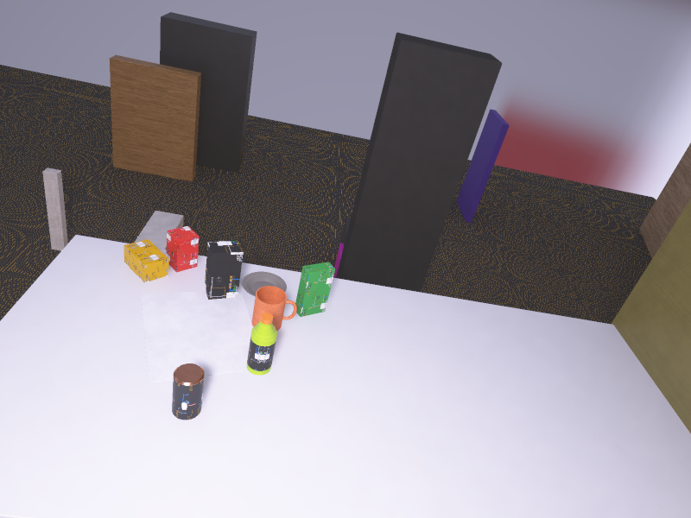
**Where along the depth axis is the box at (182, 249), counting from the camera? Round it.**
1.6 m

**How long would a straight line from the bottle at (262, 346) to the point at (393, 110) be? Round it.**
1.4 m

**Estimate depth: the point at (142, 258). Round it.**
1.5 m

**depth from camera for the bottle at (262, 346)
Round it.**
1.3 m

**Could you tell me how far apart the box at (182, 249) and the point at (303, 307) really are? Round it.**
0.4 m

